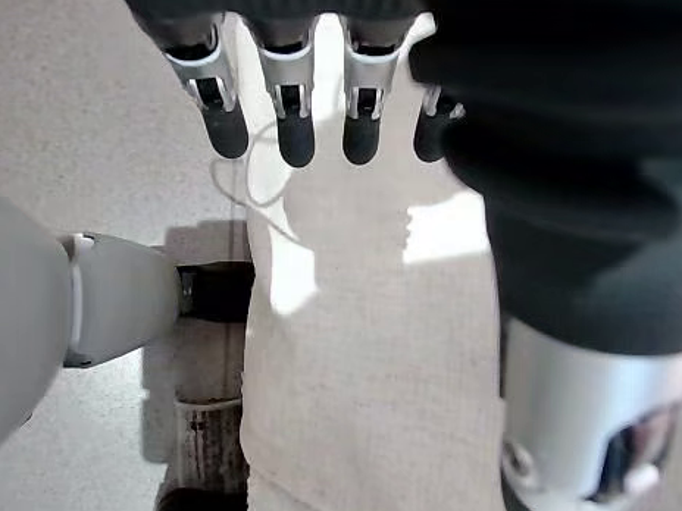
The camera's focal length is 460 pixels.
Point 532,425 appears at a camera distance of 8.2 centimetres.
The range from the camera to point 15,416 is 18.4 centimetres.
The depth of point 375,475 is 25.8 centimetres.
From point 58,19 to point 532,425 it is 72.4 centimetres.
Point 199,66 sits 13.0 centimetres from the camera.
Going straight from point 199,66 to point 404,473 covers 22.3 centimetres.
From point 375,475 to point 15,416 it is 18.3 centimetres.
Measured from the camera, point 312,469 is 28.3 centimetres away.
